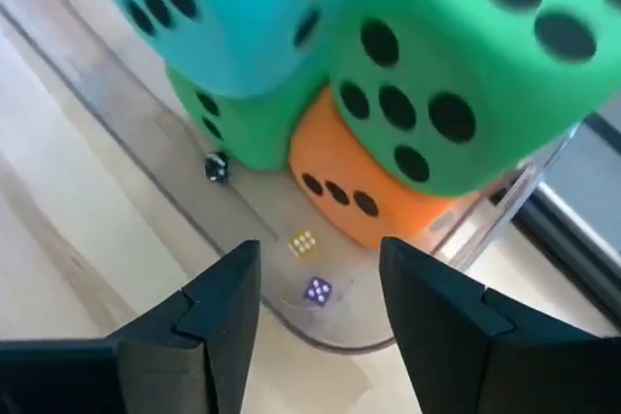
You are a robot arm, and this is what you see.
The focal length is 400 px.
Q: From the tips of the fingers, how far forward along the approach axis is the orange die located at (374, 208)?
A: 8.0 centimeters.
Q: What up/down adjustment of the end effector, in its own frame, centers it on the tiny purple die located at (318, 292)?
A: Down: 8.1 centimeters.
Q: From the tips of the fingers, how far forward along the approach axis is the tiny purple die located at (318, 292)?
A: 10.5 centimeters.
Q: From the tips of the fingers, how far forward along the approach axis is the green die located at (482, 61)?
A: 1.6 centimeters.
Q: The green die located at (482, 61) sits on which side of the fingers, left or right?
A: Right.
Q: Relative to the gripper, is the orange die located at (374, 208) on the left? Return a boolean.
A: False
